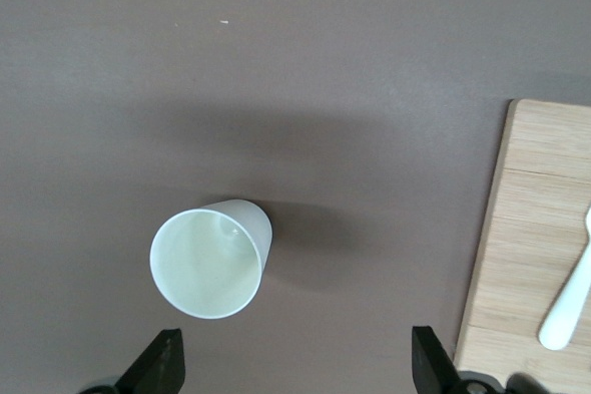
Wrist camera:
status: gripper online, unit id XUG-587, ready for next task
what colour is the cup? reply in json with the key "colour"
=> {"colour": "white"}
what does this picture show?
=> a white cup sits on a grey surface next to a wooden board with a pale utensil on it, with black gripper fingers at the bottom edge.
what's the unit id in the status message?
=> the unit id is XUG-587.
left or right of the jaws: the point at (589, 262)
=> Right
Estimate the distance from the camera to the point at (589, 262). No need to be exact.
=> Approximately 29cm
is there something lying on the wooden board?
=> yes, there's a pale utensil lying on the board.
